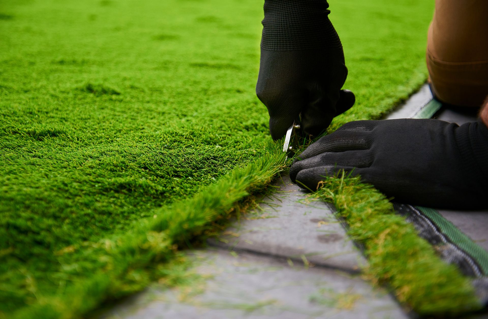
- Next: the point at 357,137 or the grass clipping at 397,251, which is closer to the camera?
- The grass clipping at 397,251.
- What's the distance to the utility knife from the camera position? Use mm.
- Around 571 mm.
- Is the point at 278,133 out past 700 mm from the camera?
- No.
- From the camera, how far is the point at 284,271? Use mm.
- Around 386 mm.
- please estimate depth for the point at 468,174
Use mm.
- Around 457 mm.
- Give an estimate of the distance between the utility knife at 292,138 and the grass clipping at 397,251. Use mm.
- Around 223 mm.
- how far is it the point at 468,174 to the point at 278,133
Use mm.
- Around 217 mm.
